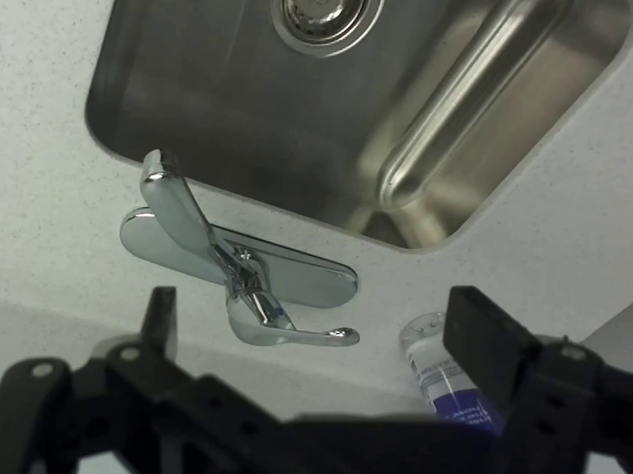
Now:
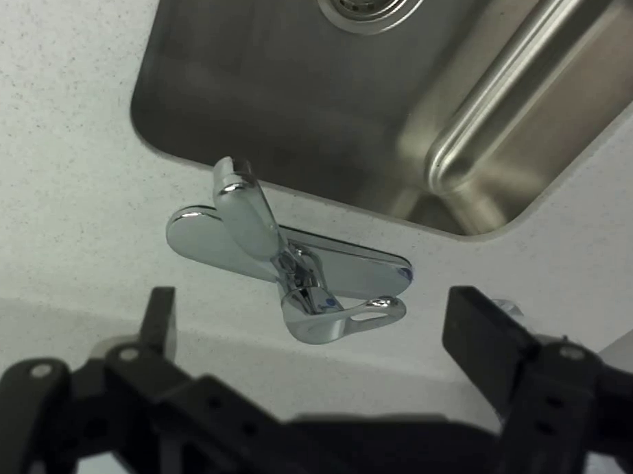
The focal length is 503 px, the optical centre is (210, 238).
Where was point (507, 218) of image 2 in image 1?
[447, 234]
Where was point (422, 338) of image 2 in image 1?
[370, 348]
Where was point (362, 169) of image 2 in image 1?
[318, 184]
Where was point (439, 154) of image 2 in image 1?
[390, 172]
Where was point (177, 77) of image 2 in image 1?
[141, 89]
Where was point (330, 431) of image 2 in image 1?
on the gripper
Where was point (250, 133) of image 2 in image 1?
[211, 145]
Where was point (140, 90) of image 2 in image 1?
[95, 94]
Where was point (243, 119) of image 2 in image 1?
[204, 131]
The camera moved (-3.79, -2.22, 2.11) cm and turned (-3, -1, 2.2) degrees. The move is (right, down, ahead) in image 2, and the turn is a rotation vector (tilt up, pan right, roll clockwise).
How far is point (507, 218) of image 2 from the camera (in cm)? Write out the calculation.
In image 1: (447, 234)
Lens distortion: small
Corrected for the turn = (447, 234) rotated by (3, 1, -2.2) degrees = (458, 198)
Parallax in x = 458 - 507 = -49 px
Pixels from centre = 458 - 210 = 248 px
Depth = (focal length · move right - pixels from centre · move ahead) / parallax = (503 · (-3.79) - 248 · 2.11) / (-49) = (-1906.37 - 523.28) / (-49) = -2429.65 / (-49) = 49.6 cm
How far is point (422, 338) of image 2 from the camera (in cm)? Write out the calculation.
In image 1: (370, 348)
Lens distortion: small
Corrected for the turn = (370, 348) rotated by (3, 1, -2.2) degrees = (382, 315)
Parallax in x = 382 - 422 = -40 px
Pixels from centre = 382 - 210 = 172 px
Depth = (focal length · move right - pixels from centre · move ahead) / parallax = (503 · (-3.79) - 172 · 2.11) / (-40) = (-1906.37 - 362.92) / (-40) = -2269.29 / (-40) = 56.7 cm
